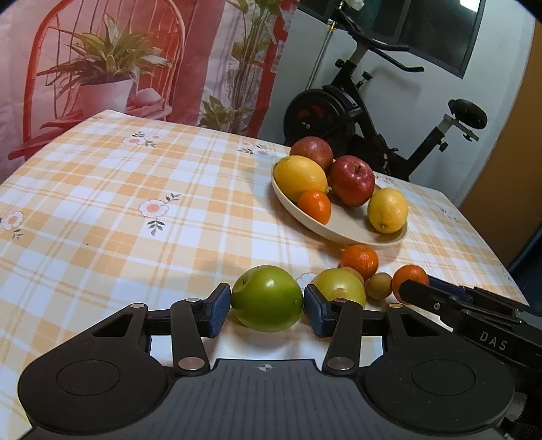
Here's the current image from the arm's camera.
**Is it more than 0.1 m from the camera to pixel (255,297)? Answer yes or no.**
yes

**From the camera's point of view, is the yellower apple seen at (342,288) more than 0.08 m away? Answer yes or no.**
yes

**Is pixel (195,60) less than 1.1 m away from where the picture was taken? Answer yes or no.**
yes

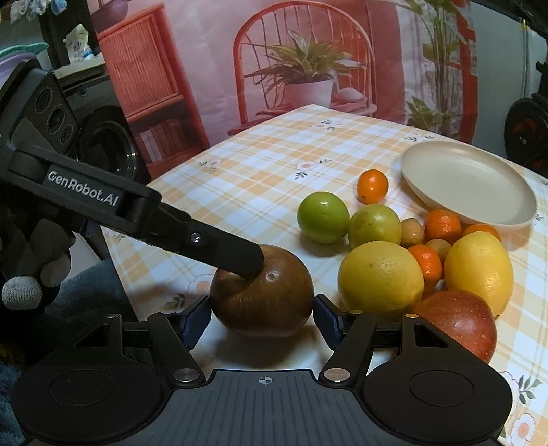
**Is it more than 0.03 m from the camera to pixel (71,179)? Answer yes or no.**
yes

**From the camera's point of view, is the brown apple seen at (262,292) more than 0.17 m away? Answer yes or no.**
no

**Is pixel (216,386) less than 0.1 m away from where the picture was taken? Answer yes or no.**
yes

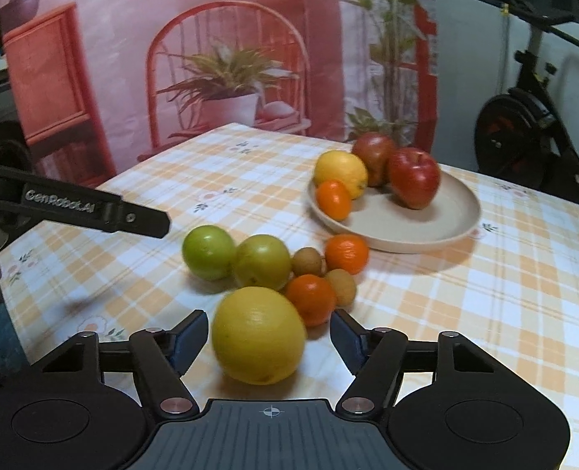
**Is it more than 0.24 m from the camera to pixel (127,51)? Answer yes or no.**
yes

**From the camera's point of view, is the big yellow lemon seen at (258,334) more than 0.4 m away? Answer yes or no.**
no

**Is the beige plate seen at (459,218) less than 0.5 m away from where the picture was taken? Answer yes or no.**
yes

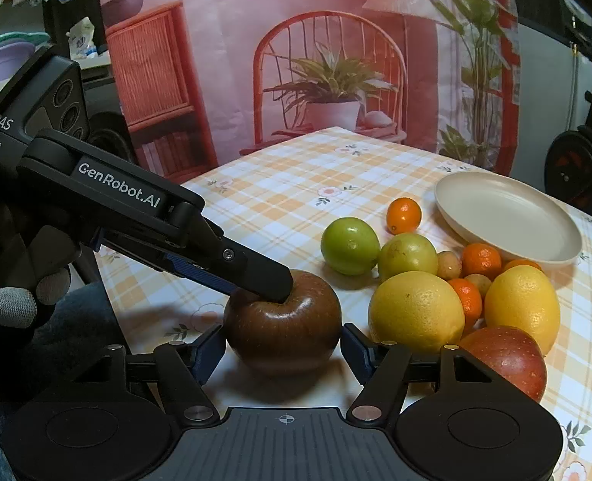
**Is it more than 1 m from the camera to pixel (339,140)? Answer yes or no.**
no

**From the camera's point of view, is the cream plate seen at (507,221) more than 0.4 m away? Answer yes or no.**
no

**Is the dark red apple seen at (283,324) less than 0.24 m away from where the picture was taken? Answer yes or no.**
yes

